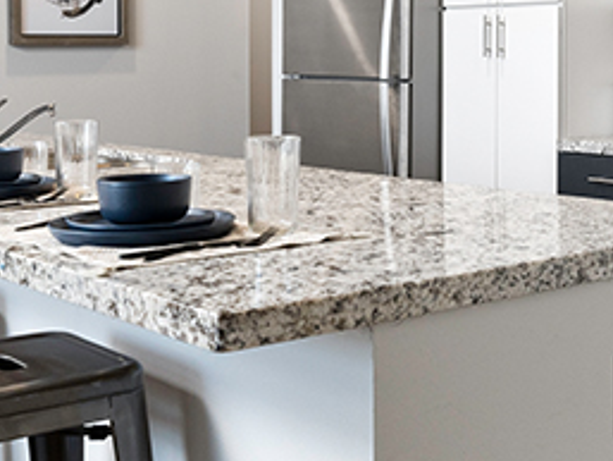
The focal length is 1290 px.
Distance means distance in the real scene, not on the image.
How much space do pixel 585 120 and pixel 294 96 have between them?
1271 millimetres

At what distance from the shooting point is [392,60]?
437cm

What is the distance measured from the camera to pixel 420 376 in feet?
4.74

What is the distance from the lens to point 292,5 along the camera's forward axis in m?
4.82

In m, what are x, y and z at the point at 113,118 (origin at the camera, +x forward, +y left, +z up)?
(6.27, 0.90, 0.54)

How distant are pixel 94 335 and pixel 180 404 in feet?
0.98

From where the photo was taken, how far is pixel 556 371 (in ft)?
5.23

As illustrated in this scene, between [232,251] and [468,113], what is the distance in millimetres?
2715

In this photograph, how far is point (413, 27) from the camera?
430 cm

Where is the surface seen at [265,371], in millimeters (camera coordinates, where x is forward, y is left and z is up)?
(1597, 45, -170)

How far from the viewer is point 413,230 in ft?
5.84

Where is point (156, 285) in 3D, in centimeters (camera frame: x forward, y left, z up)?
(138, 15, -6)

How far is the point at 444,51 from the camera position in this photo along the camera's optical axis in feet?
14.1

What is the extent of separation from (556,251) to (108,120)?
16.0 ft

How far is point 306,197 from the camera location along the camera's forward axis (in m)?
2.26

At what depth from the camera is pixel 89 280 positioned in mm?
1467

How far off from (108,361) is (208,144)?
4913 mm
